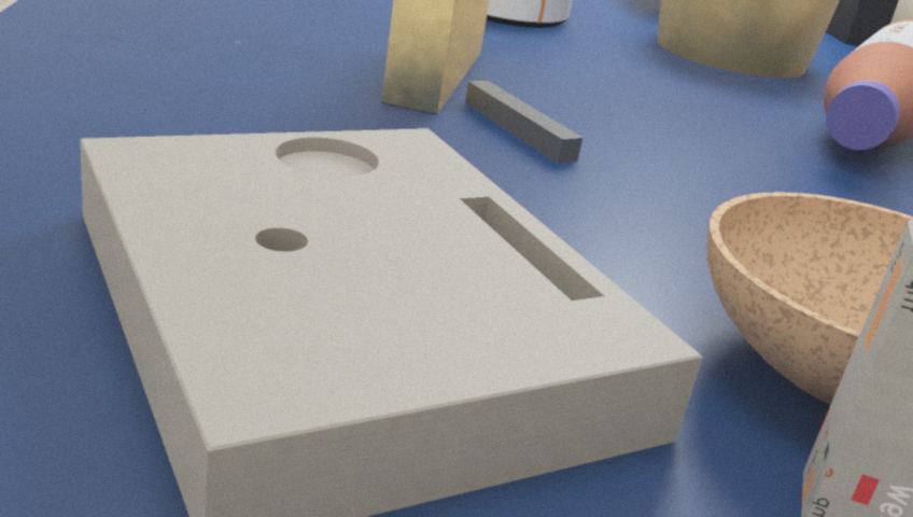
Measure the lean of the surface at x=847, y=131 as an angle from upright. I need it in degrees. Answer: 0
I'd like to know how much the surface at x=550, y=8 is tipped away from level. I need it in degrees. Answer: 90
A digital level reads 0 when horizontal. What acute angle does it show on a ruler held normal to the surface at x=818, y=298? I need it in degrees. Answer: 53
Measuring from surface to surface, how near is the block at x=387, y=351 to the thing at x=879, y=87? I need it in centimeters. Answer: 21.3
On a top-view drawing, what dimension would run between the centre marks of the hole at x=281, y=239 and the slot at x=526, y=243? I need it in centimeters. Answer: 6.6
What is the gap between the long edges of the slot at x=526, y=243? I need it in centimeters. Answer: 1.0
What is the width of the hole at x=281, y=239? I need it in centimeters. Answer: 1.3
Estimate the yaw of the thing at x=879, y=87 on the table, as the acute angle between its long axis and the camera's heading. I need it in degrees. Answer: 27
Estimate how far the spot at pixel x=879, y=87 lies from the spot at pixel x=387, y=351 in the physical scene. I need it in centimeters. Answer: 32.1
